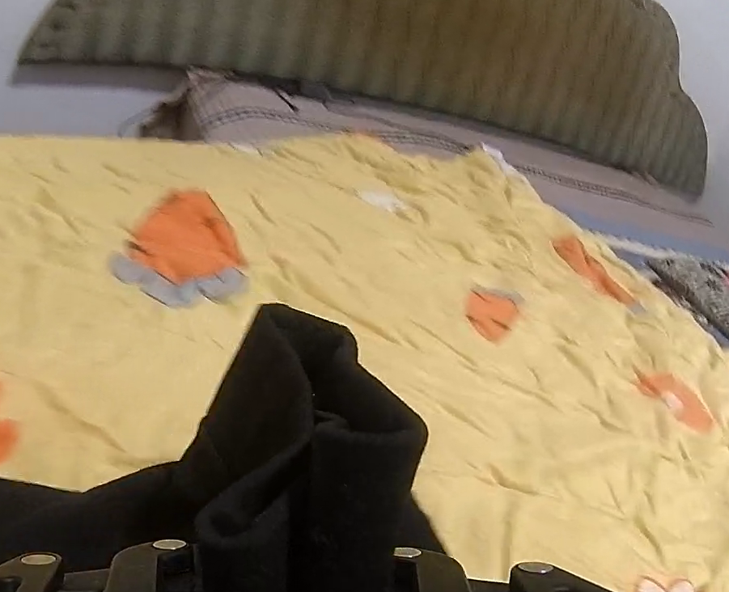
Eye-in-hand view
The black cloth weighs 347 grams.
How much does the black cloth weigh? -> The black cloth weighs 347 grams.
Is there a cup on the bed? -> No, there's no cup in view.
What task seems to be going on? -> Handling or folding a black cloth on a bed
Distance of the surface at (464, 360) relative to the yellow bedspread seen at (383, 260)? Tell me briefly. -> That's roughly 144 mm.
Compared to the surface at (464, 360), how much farther from the lens is the yellow bedspread seen at (383, 260)? Tell me briefly. -> Close to 107 mm.
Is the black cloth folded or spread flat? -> The black cloth is bunched up and folded over.
Which is further off, the surface at (697, 535) or the surface at (716, 112)? Tell me briefly. -> The surface at (716, 112) is more distant.
